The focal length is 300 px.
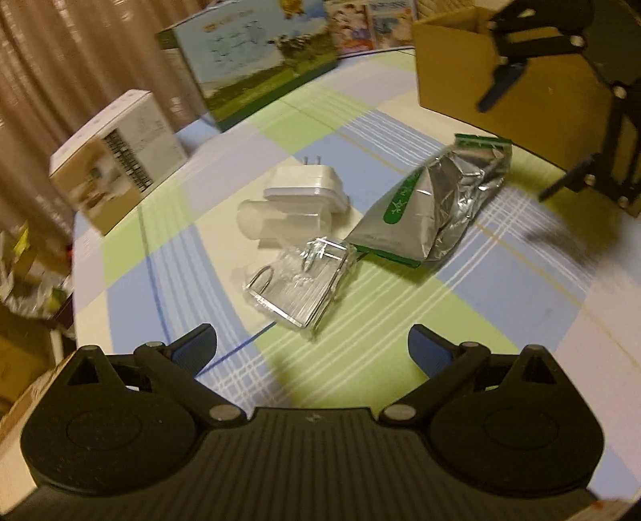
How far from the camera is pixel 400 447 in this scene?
0.049 m

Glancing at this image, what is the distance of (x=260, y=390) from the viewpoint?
20.6 cm

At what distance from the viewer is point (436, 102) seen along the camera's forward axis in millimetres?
340

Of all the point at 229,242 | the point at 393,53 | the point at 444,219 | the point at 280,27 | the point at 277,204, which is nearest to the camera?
the point at 444,219

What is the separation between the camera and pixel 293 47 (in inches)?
16.64

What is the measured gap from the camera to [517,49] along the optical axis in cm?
13.3

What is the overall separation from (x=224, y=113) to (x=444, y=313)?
16.49 inches

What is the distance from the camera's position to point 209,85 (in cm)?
37.7

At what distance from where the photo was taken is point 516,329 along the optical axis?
18.2cm

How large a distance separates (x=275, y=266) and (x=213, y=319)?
73 millimetres

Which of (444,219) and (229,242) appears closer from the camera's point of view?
(444,219)

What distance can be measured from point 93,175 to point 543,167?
1.843 ft

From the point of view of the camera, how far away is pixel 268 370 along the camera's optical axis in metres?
0.215

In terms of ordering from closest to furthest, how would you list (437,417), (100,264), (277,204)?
(437,417), (277,204), (100,264)

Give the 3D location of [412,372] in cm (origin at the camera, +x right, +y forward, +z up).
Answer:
(6.9, 18.8, -8.1)

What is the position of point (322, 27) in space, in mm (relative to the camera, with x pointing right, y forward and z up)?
(16, 425, 409)

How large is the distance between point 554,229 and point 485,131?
0.164 meters

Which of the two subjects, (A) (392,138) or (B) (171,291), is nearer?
(B) (171,291)

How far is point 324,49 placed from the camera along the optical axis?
45.9cm

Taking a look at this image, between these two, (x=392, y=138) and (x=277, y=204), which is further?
(x=392, y=138)

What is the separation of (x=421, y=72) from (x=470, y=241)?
0.241 m

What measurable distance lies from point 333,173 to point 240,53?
0.306 m

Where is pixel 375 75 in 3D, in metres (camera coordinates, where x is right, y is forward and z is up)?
(0.109, 0.451, 0.316)
